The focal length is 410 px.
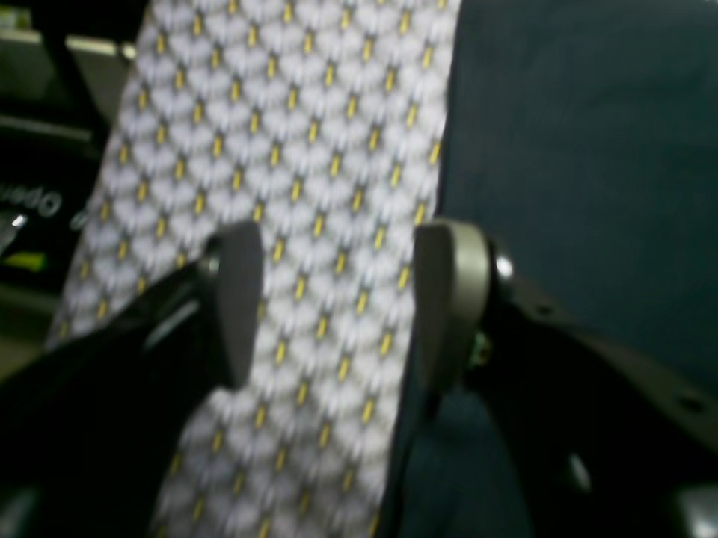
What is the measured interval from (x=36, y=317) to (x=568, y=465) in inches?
52.54

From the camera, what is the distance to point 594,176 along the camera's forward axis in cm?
23.3

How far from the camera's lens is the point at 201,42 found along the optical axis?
0.267 m

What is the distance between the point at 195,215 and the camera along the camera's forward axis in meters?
0.250

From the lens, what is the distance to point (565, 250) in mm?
229

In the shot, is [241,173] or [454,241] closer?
[454,241]

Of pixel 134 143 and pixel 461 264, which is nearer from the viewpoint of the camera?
pixel 461 264

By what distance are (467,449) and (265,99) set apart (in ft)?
0.784

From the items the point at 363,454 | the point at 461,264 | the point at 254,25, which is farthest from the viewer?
the point at 254,25

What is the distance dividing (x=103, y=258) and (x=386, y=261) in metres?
0.177

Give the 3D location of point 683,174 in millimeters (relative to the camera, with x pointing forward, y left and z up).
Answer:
(229, -178, 52)

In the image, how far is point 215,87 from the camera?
0.857 feet

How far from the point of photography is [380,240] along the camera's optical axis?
23.9 centimetres

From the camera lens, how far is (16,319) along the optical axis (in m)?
1.052

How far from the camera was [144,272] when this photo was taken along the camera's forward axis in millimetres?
247

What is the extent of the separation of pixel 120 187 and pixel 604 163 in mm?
291

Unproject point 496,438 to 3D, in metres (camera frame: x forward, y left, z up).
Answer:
(0.214, -0.071, -0.089)

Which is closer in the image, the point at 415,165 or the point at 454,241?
the point at 454,241

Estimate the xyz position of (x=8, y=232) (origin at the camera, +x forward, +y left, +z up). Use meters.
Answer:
(0.710, 0.640, 0.066)

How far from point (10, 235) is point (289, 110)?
745mm

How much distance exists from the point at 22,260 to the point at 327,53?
0.744 m

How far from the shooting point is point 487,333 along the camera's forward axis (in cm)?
9.1

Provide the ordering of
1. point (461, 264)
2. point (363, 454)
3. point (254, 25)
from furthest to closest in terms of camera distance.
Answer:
point (254, 25), point (363, 454), point (461, 264)
